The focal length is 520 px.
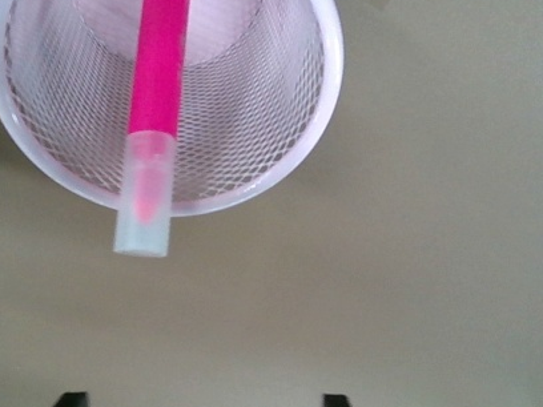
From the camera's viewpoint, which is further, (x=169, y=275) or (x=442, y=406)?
(x=442, y=406)

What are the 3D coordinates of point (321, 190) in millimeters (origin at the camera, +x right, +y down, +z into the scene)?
(28, -7, 294)

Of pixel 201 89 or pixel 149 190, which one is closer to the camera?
pixel 149 190

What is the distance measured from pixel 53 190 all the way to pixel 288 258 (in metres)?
0.146

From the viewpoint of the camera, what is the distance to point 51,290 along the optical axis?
311 mm

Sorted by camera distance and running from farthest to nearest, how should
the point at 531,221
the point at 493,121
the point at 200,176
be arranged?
1. the point at 531,221
2. the point at 493,121
3. the point at 200,176

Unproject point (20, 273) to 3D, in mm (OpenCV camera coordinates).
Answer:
(-150, 42, 298)

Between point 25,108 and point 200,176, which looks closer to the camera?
point 25,108

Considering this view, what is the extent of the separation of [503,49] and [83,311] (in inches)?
11.24

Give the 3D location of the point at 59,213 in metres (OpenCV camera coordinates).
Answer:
(-0.115, 0.005, 0.273)

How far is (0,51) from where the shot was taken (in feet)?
0.413

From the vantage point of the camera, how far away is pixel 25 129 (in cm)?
14.9

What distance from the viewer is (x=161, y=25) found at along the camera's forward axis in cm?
15.7

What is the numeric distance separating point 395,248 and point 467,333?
0.138m

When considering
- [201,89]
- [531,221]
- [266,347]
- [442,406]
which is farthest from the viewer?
[442,406]

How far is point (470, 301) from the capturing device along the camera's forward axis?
39.2 cm

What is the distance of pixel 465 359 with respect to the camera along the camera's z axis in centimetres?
45.0

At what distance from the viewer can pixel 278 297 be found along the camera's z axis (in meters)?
0.352

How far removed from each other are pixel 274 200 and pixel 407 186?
78 millimetres

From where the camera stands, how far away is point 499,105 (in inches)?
10.84

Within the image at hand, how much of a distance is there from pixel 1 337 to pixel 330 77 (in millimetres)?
300

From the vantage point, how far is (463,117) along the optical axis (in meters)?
0.277

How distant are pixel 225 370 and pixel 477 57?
28.5 cm
